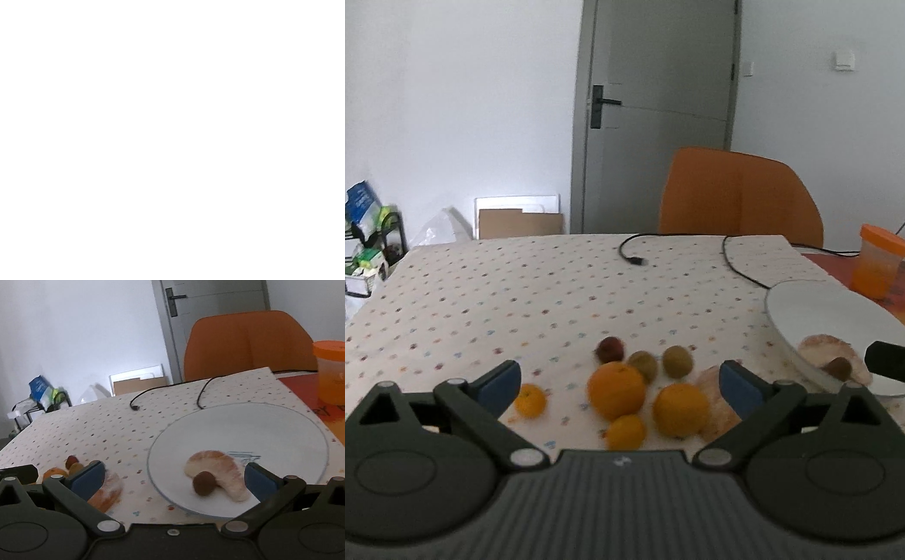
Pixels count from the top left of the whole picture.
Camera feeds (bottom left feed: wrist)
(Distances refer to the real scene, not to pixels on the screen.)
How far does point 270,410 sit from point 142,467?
0.20 metres

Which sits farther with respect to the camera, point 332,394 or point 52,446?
point 52,446

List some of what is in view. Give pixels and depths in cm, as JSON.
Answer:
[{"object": "orange-lidded jar", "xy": [336, 376], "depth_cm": 29.9}, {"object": "small brown ball", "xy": [204, 482], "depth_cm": 21.7}, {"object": "white plate", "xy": [284, 423], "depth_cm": 26.8}, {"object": "peeled pink wedge", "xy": [218, 472], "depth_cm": 22.6}]

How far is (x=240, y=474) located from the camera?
216 millimetres

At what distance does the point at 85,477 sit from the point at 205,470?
15.7cm

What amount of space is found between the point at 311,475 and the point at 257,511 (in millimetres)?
153

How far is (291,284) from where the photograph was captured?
101.1 centimetres

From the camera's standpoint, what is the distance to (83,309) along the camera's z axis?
5.006 ft

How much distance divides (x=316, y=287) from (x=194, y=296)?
924mm

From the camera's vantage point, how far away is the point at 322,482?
19.3 centimetres

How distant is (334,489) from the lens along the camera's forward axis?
0.07 meters

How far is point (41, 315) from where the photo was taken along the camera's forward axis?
5.030ft

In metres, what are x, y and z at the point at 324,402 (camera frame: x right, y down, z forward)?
(0.289, -0.031, 0.344)

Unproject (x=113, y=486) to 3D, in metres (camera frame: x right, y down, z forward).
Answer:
(-0.071, 0.082, 0.252)

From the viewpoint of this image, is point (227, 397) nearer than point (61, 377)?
Yes

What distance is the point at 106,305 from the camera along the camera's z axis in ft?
4.98

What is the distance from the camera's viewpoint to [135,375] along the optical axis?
1.76 metres
